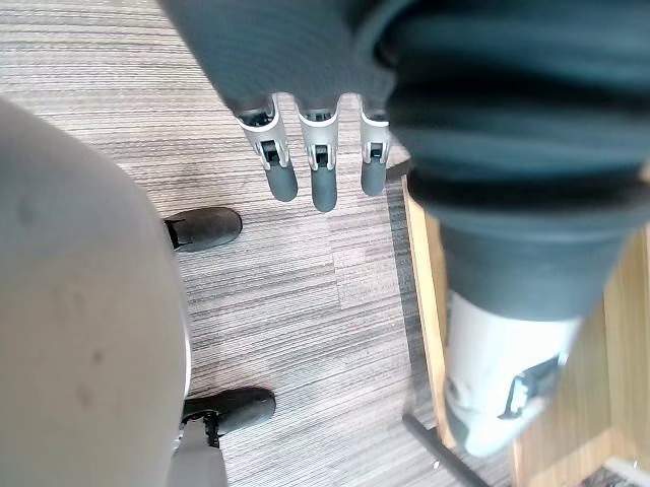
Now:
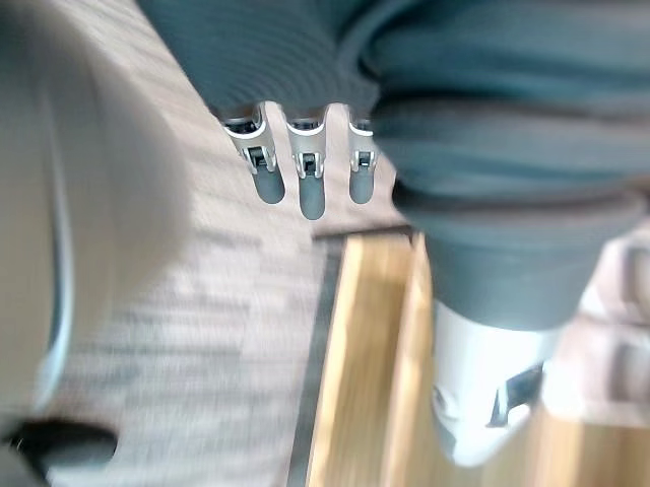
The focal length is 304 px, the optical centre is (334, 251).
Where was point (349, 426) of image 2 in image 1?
hidden
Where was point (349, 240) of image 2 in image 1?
hidden
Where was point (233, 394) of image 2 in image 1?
[346, 340]
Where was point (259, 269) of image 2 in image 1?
[331, 230]
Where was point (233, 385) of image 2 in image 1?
[344, 333]
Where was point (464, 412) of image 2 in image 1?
on the gripper
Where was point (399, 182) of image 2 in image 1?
on the gripper
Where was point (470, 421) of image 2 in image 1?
on the gripper
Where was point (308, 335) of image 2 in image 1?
[394, 274]
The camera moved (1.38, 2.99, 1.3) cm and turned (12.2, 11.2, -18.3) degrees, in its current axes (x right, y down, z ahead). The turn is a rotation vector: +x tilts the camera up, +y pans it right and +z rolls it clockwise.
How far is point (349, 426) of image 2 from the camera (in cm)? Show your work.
In image 1: hidden, so can't triangulate
Depth ≈ 53.7 cm
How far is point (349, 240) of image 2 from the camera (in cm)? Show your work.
In image 1: hidden, so can't triangulate
Depth ≈ 55.2 cm
